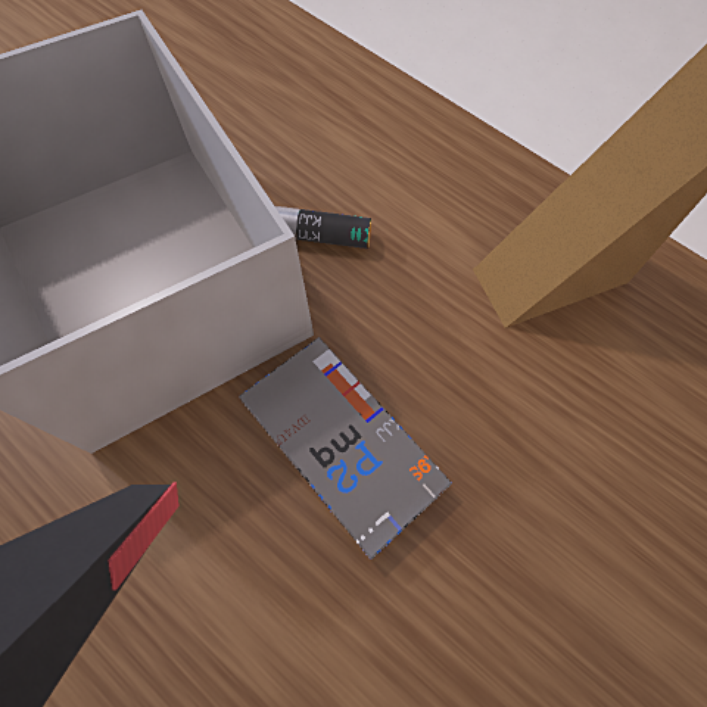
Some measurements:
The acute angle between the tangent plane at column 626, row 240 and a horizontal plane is 90 degrees.
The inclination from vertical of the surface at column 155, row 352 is 0 degrees.
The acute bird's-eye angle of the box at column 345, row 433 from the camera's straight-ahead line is 38 degrees.
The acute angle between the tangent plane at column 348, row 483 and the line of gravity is 90 degrees.
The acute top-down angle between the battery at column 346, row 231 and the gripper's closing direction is 7 degrees.
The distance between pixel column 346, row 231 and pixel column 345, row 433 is 121 mm.
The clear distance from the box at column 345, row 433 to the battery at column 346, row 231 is 65 mm.
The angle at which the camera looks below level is 66 degrees.
